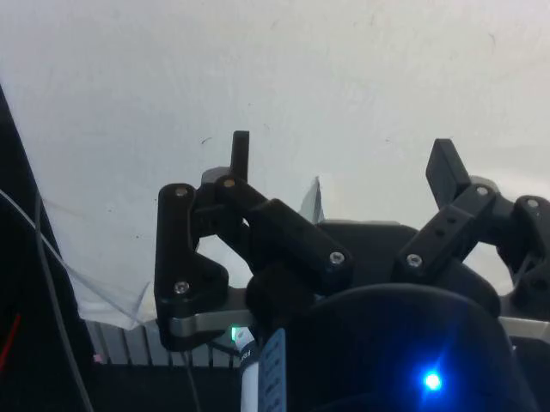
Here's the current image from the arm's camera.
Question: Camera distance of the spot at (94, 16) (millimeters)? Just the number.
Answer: 545

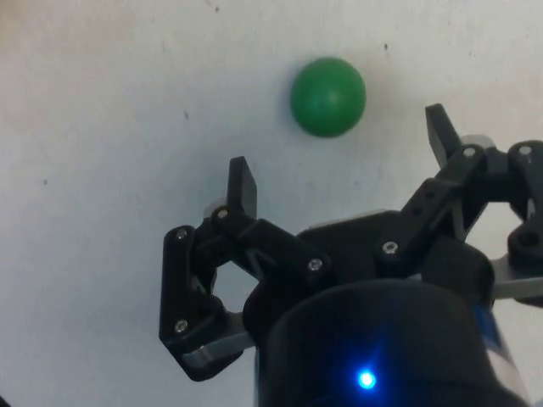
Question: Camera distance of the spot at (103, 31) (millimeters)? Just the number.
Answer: 292

